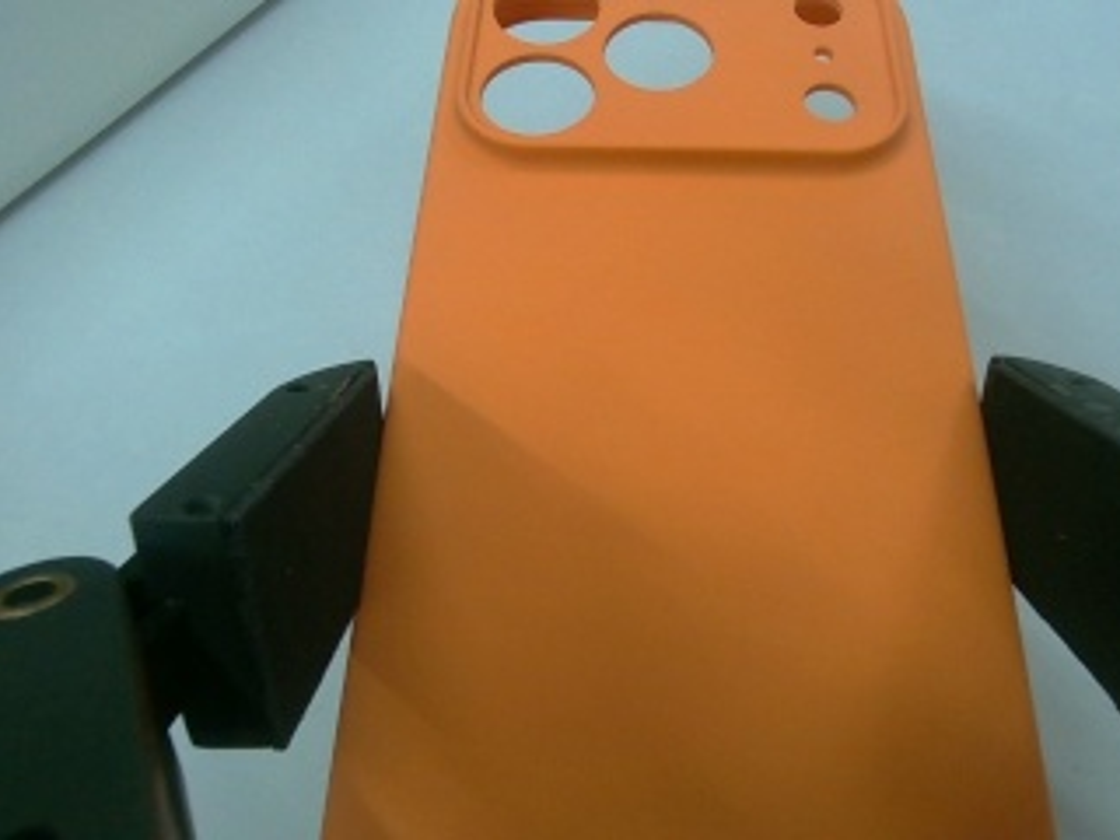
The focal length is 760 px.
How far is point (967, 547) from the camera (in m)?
0.080
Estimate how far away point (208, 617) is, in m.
0.062
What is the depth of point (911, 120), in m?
0.101
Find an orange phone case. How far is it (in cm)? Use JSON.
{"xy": [684, 631], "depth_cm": 7.7}
